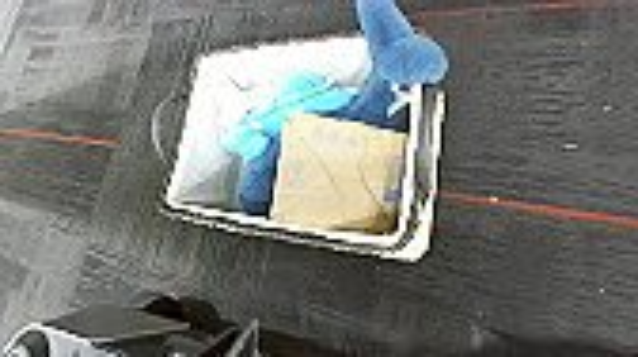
The spot at pixel 396,123 appears at a camera distance of forty-five centimetres.
Of the spot at pixel 503,89 and the spot at pixel 632,206, the more distant from the viewpoint is the spot at pixel 503,89.
Going straight from the spot at pixel 624,74 to the spot at pixel 632,206 covers nineteen centimetres.
The spot at pixel 624,74 sits forty-six centimetres from the camera.
The camera sees the spot at pixel 586,260 at a depth of forty-three centimetres.
The spot at pixel 598,267 has a depth from the camera of forty-two centimetres.
The photo places the spot at pixel 104,328 at a depth of forty-six centimetres.
